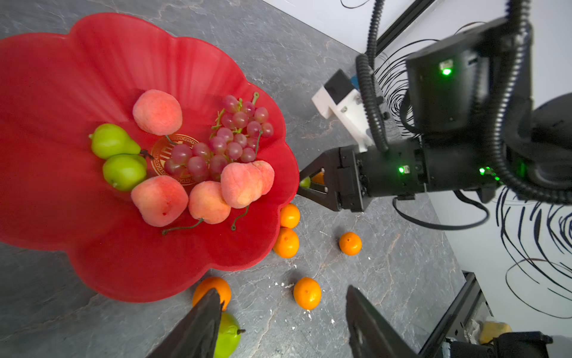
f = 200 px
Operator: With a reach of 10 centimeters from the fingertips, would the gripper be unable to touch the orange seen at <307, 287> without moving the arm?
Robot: Yes.
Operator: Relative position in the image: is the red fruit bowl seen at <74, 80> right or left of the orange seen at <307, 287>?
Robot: Left.
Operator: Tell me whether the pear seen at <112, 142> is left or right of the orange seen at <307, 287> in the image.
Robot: Left.
